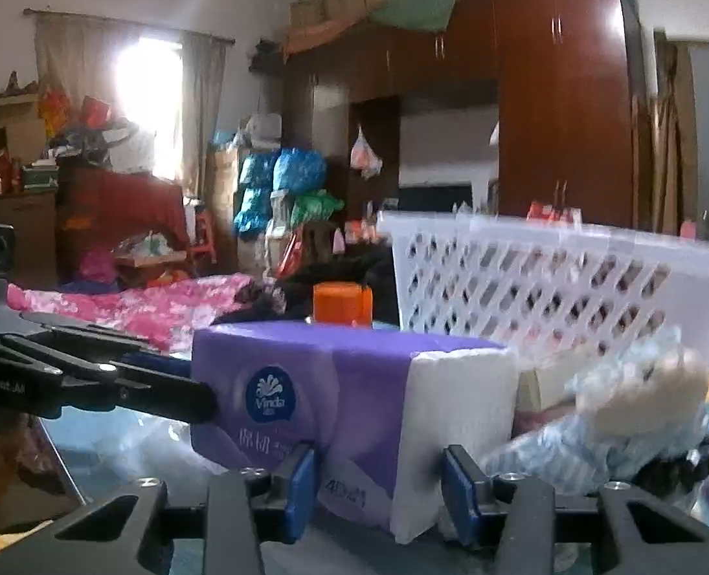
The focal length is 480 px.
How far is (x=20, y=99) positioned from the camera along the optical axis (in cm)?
241.1

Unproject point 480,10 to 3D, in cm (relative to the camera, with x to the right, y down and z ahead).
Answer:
(74.7, -175.2, 259.3)

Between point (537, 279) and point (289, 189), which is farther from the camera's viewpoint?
point (289, 189)

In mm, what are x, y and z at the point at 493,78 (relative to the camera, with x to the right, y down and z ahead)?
(801, -1259, 2602)

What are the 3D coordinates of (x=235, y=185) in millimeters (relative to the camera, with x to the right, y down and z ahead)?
(-929, -803, 3654)

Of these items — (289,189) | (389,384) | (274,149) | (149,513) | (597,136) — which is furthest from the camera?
(274,149)

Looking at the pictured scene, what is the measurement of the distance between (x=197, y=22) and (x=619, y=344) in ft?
14.29

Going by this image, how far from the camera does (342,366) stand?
150mm

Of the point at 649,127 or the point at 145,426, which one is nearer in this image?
the point at 145,426

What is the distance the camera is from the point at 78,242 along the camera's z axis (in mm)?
2757

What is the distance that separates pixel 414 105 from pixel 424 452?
353.8 cm

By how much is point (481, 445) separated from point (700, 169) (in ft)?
9.07

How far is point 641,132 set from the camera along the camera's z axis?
2196 mm

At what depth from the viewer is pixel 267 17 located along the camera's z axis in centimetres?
400.5

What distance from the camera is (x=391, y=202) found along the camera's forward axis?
11.765ft

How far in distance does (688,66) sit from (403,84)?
1.85m

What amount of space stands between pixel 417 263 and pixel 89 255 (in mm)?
2953

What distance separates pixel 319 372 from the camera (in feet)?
0.51

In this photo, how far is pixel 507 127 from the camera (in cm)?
258.6

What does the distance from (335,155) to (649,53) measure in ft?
7.70

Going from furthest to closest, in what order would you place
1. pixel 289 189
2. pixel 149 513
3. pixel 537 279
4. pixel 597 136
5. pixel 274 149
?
pixel 274 149 → pixel 289 189 → pixel 597 136 → pixel 537 279 → pixel 149 513

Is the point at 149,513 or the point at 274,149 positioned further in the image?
the point at 274,149

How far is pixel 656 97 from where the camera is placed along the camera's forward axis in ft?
7.67
